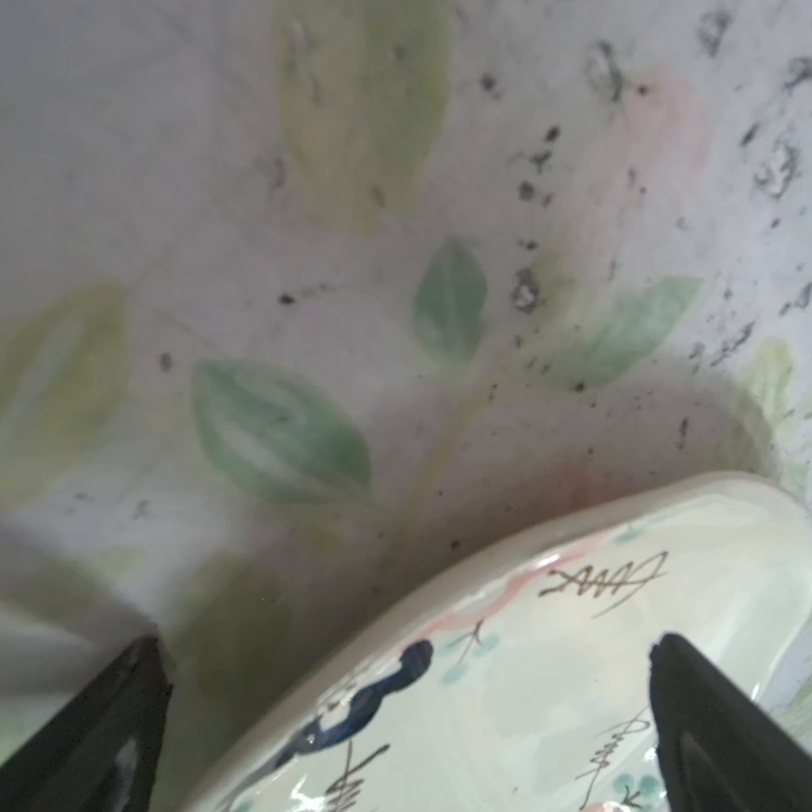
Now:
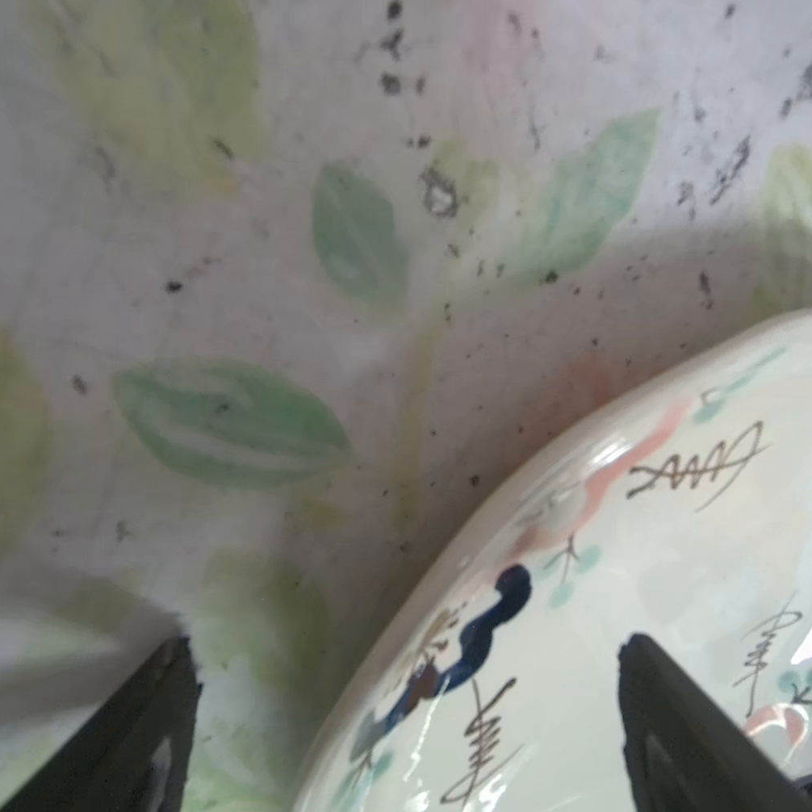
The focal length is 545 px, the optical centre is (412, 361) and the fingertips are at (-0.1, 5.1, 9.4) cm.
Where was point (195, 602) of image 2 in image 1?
[176, 598]
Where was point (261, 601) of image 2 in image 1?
[234, 611]
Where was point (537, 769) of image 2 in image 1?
out of view
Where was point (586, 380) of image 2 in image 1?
[572, 481]
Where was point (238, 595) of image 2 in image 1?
[216, 600]
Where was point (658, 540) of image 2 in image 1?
[552, 637]
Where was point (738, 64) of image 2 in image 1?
[766, 264]
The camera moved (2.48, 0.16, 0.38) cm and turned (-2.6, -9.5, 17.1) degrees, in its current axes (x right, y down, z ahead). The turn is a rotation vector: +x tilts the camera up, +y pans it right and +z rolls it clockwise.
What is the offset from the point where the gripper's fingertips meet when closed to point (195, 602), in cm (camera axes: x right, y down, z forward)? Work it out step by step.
Same point in image 1: (176, 598)
Lens distortion: small
Corrected for the turn = (176, 598) rotated by (2.6, 9.5, -17.1) degrees = (349, 602)
Shift in x = 349 − 195 = 154 px
Pixels from centre = 349 − 412 = -63 px
Depth = (focal length × move right − pixels from centre × move ahead) ÷ shift = (545 × 2.48 − (-63) × 0.38) ÷ 154 = (1351.6 − (-23.94)) ÷ 154 = 1375.54 ÷ 154 = 8.9 cm
Right of the camera ≈ -3.5 cm
Down from the camera ≈ 3.7 cm
From the fingertips = (right, down, depth) − fingertips = (-3.5, 3.7, 8.9) − (-0.1, 5.1, 9.4) = (-3.4, -1.4, -0.5) cm
Between the fingers? maybe
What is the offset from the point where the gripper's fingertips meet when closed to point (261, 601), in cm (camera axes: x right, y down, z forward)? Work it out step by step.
Same point in image 1: (234, 611)
Lens distortion: small
Corrected for the turn = (234, 611) rotated by (2.6, 9.5, -17.1) degrees = (404, 602)
Shift in x = 404 − 261 = 143 px
Pixels from centre = 404 − 412 = -8 px
Depth = (focal length × move right − pixels from centre × move ahead) ÷ shift = (545 × 2.48 − (-8) × 0.38) ÷ 143 = (1351.6 − (-3.04)) ÷ 143 = 1354.64 ÷ 143 = 9.5 cm
Right of the camera ≈ -2.6 cm
Down from the camera ≈ 3.9 cm
From the fingertips = (right, down, depth) − fingertips = (-2.6, 3.9, 9.5) − (-0.1, 5.1, 9.4) = (-2.5, -1.2, 0.1) cm
Between the fingers? maybe
